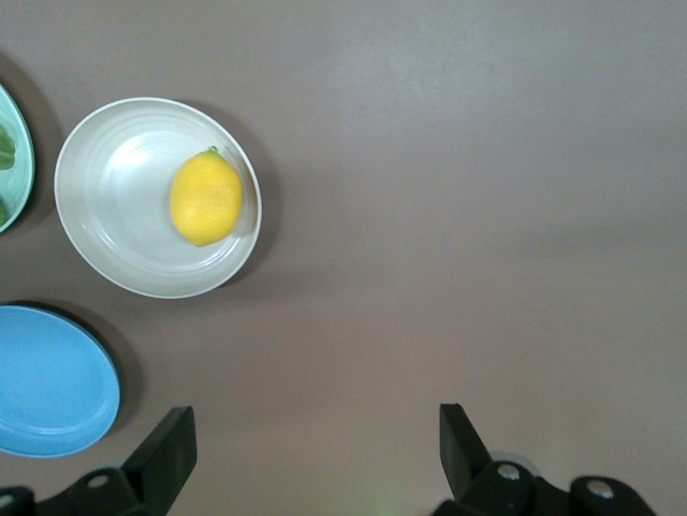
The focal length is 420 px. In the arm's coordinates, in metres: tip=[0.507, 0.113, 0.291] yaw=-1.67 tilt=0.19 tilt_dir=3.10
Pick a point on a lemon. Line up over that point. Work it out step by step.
Lemon: pixel (206, 196)
Spot straight below the gripper: (329, 230)
Offset right in the image ≈ -0.107 m
Offset up in the image ≈ 0.050 m
Image right, in the arm's axes = (cos(yaw), sin(yaw)) = (cos(-1.67), sin(-1.67)) = (-0.099, -0.995)
Image up, in the arm's axes = (-sin(yaw), cos(yaw)) = (0.995, -0.099)
Move = offset right × image right + offset up × image up = -0.107 × (-0.099, -0.995) + 0.050 × (0.995, -0.099) = (0.060, 0.102) m
Target = tip + move = (0.507, 0.113) + (0.060, 0.102) = (0.567, 0.215) m
Distance to move = √(0.060² + 0.102²) = 0.118 m
Lined up to begin with (within 0.02 m)? 0.118 ≥ 0.02, so no
